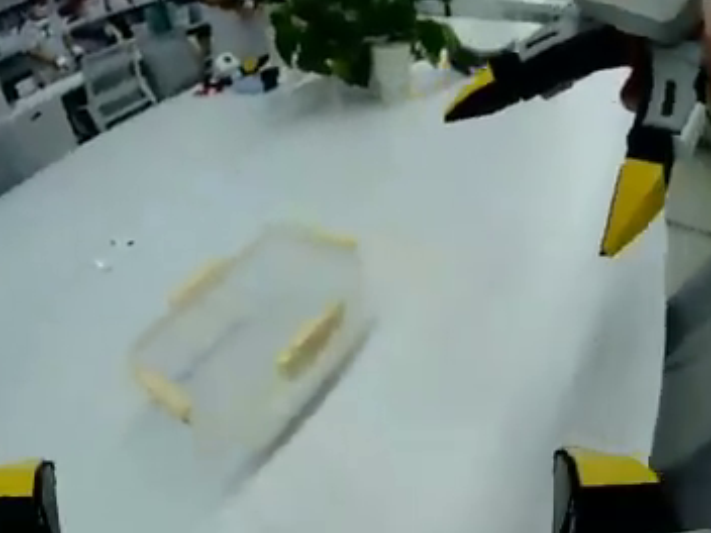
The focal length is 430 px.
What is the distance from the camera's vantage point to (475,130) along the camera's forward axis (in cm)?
65.3

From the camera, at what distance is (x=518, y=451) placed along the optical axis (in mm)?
256

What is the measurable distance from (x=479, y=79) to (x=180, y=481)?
1.145 ft

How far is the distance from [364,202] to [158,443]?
0.349m

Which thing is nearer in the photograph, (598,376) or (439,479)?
(439,479)

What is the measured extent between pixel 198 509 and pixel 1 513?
214 mm

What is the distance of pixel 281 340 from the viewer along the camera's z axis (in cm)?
35.4

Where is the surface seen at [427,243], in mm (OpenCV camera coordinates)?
(74, -24, 437)

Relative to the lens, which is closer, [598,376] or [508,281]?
[598,376]

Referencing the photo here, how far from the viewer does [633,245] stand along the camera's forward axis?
1.316ft

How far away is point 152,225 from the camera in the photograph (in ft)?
1.738

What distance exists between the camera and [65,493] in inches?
9.37

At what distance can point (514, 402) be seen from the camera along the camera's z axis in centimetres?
28.5

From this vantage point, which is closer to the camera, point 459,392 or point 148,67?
point 459,392

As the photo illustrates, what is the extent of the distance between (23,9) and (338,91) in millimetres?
4804

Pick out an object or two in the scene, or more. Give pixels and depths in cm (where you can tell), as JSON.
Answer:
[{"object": "potted plant", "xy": [354, 11], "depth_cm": 66.4}, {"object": "white table", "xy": [455, 285], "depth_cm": 38.6}, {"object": "clear plastic container", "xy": [247, 354]}]

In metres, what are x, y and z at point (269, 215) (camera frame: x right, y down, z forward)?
(-0.104, -0.063, 0.513)

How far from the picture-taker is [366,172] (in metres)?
0.571
